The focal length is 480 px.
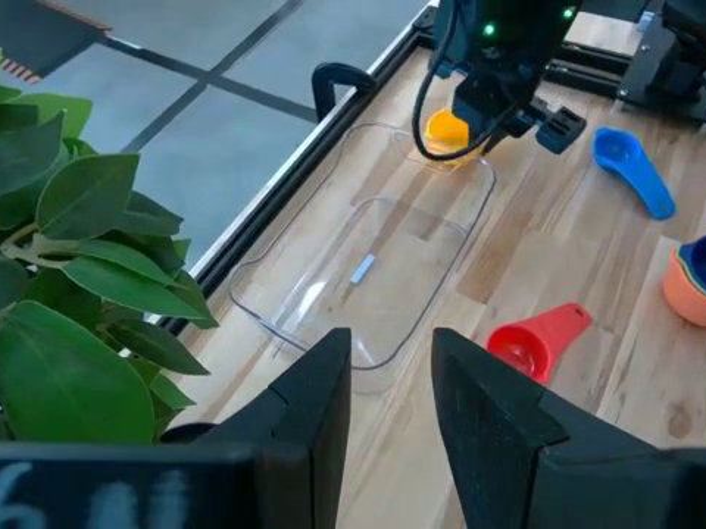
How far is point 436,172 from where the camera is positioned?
616mm

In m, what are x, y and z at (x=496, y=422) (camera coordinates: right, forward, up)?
(0.021, 0.070, -0.023)

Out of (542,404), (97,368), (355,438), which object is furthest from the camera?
(355,438)

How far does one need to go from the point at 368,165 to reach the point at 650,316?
37.1cm

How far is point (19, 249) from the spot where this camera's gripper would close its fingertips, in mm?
98

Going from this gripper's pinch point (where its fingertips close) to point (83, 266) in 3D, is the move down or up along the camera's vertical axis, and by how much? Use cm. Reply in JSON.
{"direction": "up", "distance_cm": 1.9}

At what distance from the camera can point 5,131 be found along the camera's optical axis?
0.140 meters

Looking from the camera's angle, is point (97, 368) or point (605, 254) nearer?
point (97, 368)

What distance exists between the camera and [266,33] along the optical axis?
235.4 cm

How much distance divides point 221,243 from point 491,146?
1.141 feet

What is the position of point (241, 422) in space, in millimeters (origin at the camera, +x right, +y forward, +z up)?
(-15, 63, -21)

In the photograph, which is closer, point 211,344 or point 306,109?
point 211,344

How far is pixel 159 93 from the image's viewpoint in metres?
2.177

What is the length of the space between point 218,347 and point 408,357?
0.663 ft

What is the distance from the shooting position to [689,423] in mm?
425

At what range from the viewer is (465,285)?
1.714 feet

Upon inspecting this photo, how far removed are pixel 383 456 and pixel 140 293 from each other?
1.197ft

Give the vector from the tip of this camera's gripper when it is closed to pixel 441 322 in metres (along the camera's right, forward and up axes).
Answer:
(0.084, 0.393, -0.041)

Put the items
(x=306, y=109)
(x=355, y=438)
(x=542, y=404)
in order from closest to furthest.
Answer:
1. (x=542, y=404)
2. (x=355, y=438)
3. (x=306, y=109)

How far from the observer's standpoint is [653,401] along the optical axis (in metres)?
0.439

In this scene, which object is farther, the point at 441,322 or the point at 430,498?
the point at 441,322

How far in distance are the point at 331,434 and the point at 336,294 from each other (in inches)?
18.02

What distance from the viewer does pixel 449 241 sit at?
0.556 metres

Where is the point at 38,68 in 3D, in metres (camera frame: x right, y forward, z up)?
(-1.581, 2.381, 0.989)

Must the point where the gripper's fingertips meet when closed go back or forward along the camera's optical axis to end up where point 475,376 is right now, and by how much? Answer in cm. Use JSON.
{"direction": "back", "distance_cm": 3.0}

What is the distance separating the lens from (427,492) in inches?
16.35

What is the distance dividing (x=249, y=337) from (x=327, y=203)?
19.7 centimetres
